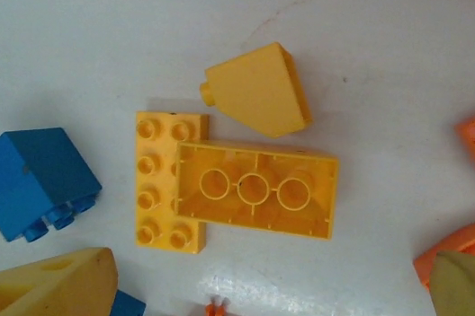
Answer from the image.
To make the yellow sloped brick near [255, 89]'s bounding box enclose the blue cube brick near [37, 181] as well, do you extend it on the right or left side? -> Left.
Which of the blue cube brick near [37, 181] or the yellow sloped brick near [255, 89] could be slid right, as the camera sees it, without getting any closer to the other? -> The yellow sloped brick.
